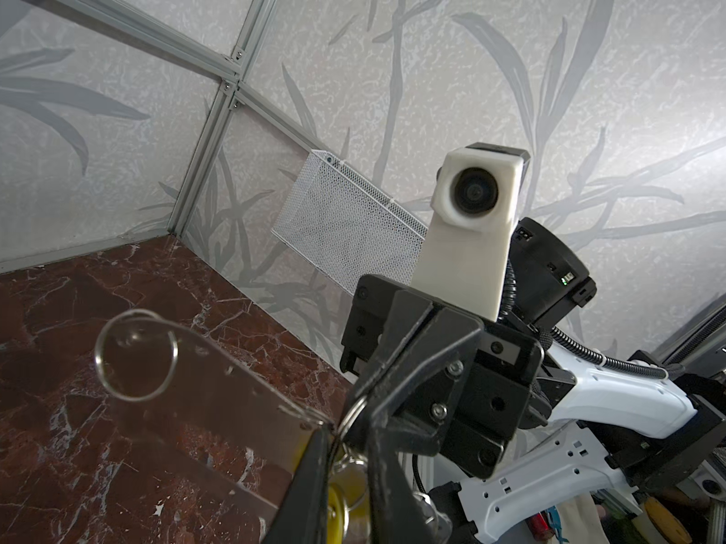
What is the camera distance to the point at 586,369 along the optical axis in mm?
306

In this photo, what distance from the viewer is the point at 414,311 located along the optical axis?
0.15 m

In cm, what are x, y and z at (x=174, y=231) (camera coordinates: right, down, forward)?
(-49.2, -9.8, 76.8)

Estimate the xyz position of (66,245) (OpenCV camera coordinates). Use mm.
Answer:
(-560, -47, 548)

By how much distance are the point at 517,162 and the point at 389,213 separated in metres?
0.51

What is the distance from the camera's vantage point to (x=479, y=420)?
0.16 m

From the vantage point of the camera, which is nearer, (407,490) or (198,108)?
(407,490)

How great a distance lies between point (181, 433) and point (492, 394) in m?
0.45

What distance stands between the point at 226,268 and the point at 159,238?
0.17 m

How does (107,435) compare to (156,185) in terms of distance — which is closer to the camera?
(107,435)

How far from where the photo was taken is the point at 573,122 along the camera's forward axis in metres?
0.57

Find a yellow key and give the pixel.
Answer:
(336, 511)

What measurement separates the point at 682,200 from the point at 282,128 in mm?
763

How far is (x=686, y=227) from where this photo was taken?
57.4 cm

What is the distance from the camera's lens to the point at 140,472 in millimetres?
366

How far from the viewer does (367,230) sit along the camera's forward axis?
661 mm

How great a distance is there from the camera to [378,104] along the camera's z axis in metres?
0.62

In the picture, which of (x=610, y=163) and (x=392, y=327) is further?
(x=610, y=163)
